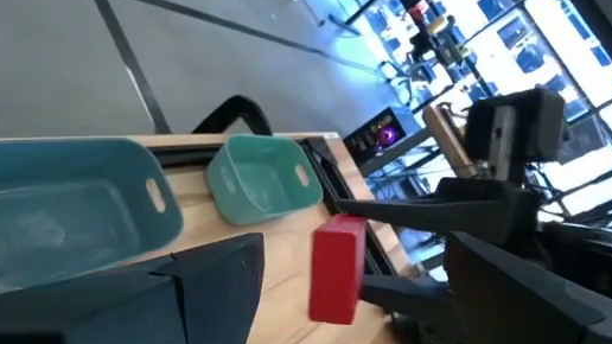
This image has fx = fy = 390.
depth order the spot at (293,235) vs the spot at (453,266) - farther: the spot at (293,235)
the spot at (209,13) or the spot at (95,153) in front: the spot at (95,153)
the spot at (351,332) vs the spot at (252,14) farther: the spot at (252,14)
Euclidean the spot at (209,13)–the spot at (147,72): 881 mm
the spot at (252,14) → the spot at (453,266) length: 3085 mm
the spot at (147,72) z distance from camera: 1768 mm
